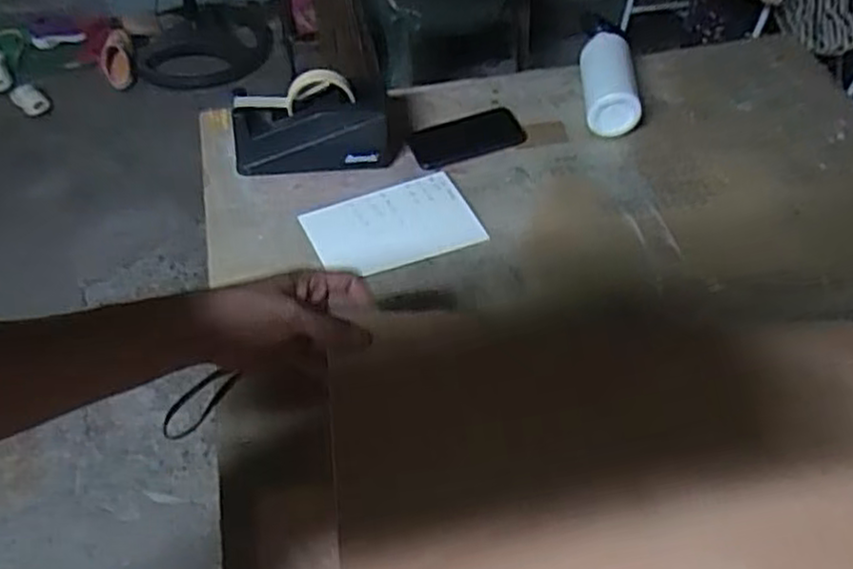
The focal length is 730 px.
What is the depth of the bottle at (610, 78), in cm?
99.6
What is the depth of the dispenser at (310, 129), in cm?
93.4
